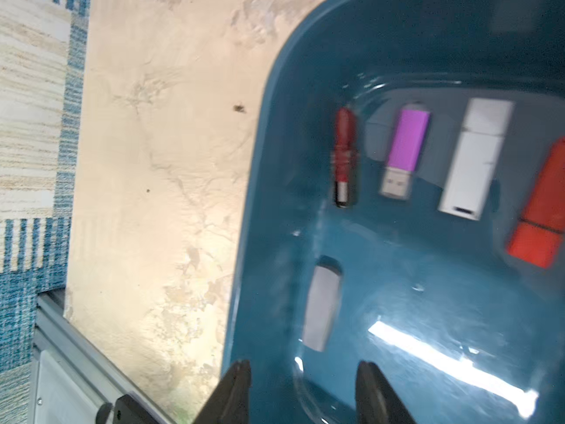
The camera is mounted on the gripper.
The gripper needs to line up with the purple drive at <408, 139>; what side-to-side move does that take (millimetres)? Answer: Estimate: 59 millimetres to the right.
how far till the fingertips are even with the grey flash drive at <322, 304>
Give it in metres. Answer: Approximately 0.089 metres.
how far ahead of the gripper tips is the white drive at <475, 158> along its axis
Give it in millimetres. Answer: I'd say 88 millimetres.
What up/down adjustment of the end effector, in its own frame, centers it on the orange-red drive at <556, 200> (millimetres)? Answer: The TCP, moving up or down in the tool frame to center on the orange-red drive at <556, 200>, needs to go 31 millimetres up.
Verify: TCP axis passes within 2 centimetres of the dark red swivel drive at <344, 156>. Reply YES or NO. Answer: NO
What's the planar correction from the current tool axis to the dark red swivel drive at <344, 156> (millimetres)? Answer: Move the gripper 24 millimetres to the right and 37 millimetres up.
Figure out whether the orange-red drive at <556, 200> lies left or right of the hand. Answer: right
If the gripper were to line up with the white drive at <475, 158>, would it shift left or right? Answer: I'd say right.
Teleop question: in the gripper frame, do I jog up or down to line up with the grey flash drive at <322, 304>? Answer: To aim directly at the grey flash drive at <322, 304>, the end effector must shift, in its own frame, down.
